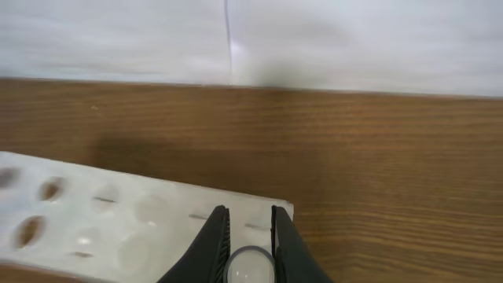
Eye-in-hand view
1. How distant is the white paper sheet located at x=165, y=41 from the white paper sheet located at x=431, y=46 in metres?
0.244 m
